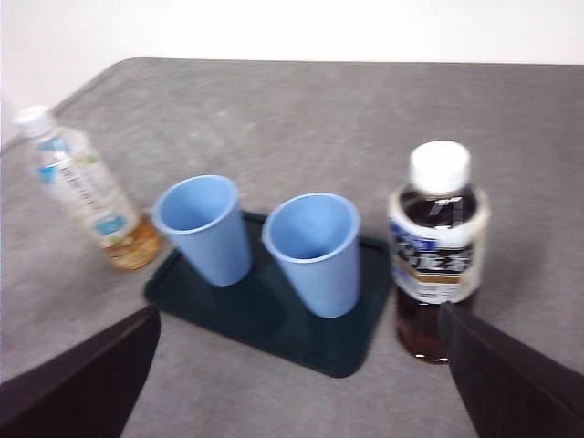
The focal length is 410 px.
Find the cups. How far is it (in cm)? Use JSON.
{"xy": [203, 229], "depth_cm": 38.2}
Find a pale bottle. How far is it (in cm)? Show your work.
Position in the image: (87, 195)
Edge pixels: (28, 108), (143, 267)
Apparent size = sqrt((143 - 28)^2 + (267 - 108)^2) = 196 px
Actual size: about 21.3 cm
Distance = focal length * actual size / apparent size = 410 * 21.3 / 196 = 44.6 cm
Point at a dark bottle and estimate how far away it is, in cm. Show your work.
Position in the image: (438, 251)
Edge pixels: (390, 245), (483, 257)
Apparent size = sqrt((483 - 390)^2 + (257 - 245)^2) = 94 px
Actual size: about 6.1 cm
Distance = focal length * actual size / apparent size = 410 * 6.1 / 94 = 26.6 cm
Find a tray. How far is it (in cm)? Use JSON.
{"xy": [275, 319], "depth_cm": 42.3}
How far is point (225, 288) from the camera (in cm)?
46.3
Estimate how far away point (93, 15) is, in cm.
93.3
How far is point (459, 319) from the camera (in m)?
0.108
